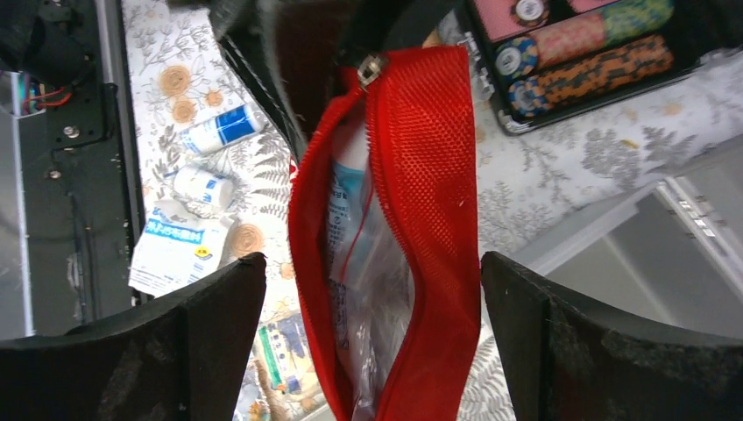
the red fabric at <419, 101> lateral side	right
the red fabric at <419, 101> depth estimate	3.8 in
